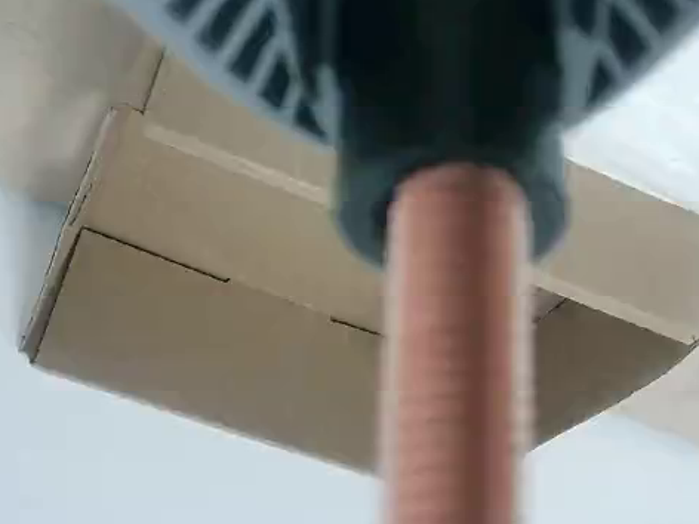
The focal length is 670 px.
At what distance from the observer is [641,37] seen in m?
0.094

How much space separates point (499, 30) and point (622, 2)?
0.017 metres

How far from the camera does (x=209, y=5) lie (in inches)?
3.68

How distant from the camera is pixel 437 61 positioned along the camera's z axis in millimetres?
96

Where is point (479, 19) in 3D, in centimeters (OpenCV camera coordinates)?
(1.9, -3.6, 9.8)

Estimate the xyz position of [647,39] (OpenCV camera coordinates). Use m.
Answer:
(0.042, -0.032, 0.094)

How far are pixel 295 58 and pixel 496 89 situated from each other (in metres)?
0.032

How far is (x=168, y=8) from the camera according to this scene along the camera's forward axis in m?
0.092

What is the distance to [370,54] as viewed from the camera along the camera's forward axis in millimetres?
103

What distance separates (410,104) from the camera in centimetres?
9.5

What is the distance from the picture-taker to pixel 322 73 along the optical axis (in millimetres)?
109

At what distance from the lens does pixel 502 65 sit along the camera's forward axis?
0.097 meters
